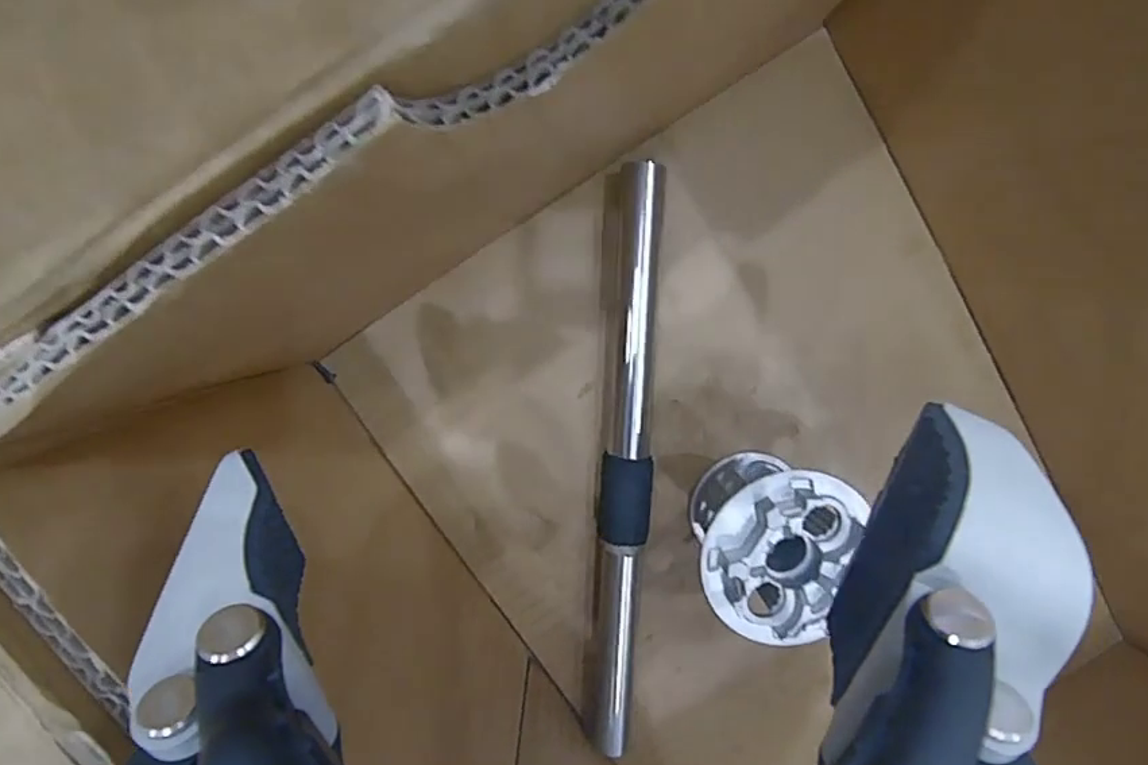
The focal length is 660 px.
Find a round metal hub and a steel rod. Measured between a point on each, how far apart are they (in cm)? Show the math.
Round metal hub: pixel (769, 571), depth ≈ 24.2 cm
Steel rod: pixel (630, 375), depth ≈ 26.0 cm
Offset across the image ≈ 8.8 cm
Depth offset = 26.0 - 24.2 = 1.8 cm
Straight-line distance = sqrt(offset across the image^2 + depth offset^2) = sqrt(8.8^2 + 1.8^2) = 9.0 cm
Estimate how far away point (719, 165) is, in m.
0.261
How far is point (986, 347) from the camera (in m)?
0.292
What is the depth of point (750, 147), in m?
0.261
